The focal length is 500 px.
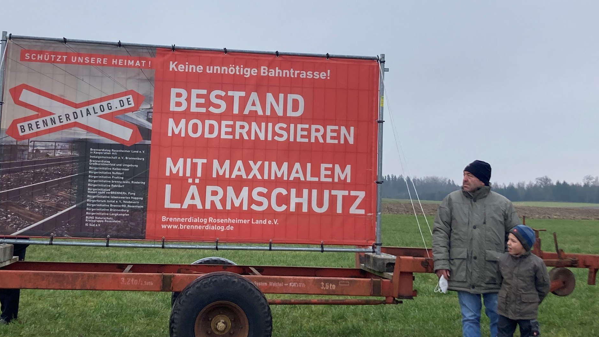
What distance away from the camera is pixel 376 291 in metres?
5.07

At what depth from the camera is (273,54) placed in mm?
5607

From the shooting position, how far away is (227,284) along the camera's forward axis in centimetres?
467

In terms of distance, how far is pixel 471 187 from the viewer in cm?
487

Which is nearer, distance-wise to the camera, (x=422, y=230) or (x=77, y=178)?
(x=77, y=178)

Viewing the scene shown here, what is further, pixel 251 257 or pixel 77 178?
pixel 251 257

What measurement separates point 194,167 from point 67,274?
1625 mm

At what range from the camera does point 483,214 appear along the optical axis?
15.7 ft

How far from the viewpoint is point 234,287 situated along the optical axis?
15.3 feet

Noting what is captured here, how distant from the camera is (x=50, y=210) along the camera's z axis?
536 centimetres

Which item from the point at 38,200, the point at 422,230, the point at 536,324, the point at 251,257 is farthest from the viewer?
the point at 422,230

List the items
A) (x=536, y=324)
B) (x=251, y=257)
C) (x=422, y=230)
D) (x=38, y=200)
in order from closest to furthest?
(x=536, y=324) < (x=38, y=200) < (x=251, y=257) < (x=422, y=230)

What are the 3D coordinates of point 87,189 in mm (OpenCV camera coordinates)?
(-2262, 227, 5402)

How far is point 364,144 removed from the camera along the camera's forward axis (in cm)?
567

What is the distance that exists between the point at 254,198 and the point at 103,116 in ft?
6.07

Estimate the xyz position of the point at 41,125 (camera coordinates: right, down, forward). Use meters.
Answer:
(-2.74, -0.46, 5.37)

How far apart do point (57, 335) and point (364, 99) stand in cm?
443

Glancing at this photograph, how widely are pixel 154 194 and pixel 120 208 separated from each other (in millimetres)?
386

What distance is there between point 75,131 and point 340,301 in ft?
11.0

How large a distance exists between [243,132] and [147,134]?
1.04 meters

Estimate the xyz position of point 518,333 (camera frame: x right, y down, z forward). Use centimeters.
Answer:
(287, 217, 664)

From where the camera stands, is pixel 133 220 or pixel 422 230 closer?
pixel 133 220

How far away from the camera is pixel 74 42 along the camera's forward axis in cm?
544
